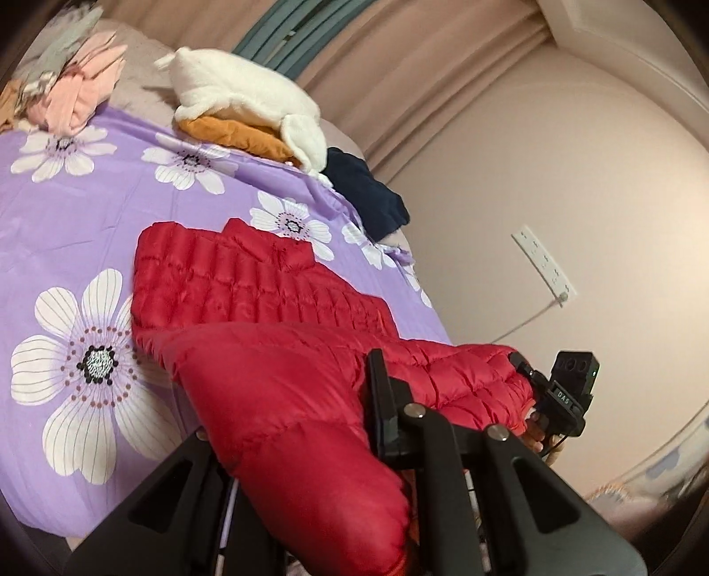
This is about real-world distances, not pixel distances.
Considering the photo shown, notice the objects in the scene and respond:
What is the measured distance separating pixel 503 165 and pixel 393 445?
1519 millimetres

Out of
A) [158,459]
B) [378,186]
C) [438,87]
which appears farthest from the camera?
[438,87]

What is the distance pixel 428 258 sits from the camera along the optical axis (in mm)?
1421

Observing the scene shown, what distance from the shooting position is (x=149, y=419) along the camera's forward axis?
19.6 centimetres

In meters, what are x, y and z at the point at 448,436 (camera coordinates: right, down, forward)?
(0.028, 0.045, 0.071)

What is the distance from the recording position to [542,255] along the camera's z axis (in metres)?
0.983

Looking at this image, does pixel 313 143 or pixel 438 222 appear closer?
pixel 313 143

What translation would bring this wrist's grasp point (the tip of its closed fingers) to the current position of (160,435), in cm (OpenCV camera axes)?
(-20.0, 11.5, 6.4)

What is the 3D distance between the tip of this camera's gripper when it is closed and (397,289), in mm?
681

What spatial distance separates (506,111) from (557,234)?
85.4 cm

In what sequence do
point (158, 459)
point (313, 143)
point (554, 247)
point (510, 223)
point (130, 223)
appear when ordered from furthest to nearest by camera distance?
1. point (510, 223)
2. point (554, 247)
3. point (313, 143)
4. point (130, 223)
5. point (158, 459)

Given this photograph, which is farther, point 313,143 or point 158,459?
point 313,143

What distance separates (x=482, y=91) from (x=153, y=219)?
1.936m

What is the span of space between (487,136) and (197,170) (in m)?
1.498

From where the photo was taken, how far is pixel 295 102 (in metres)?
0.604

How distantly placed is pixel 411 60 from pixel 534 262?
1.221m

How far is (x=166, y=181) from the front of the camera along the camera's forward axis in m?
0.405

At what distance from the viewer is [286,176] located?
642 mm

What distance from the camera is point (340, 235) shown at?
777 millimetres

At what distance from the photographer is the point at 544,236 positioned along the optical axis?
0.985 meters

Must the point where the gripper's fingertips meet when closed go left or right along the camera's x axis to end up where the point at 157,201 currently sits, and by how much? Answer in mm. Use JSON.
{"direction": "left", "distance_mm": 352}

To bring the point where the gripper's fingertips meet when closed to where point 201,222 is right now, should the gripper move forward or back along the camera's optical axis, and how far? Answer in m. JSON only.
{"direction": "forward", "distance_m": 0.298}

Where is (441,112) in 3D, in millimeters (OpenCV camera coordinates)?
(541, -1116, 1389)

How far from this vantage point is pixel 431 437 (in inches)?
2.81

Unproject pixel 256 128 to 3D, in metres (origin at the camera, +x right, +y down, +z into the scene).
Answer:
(-0.256, -0.416, 0.578)

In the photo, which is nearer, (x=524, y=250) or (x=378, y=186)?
(x=378, y=186)

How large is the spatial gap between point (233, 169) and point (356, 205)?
38.1 cm
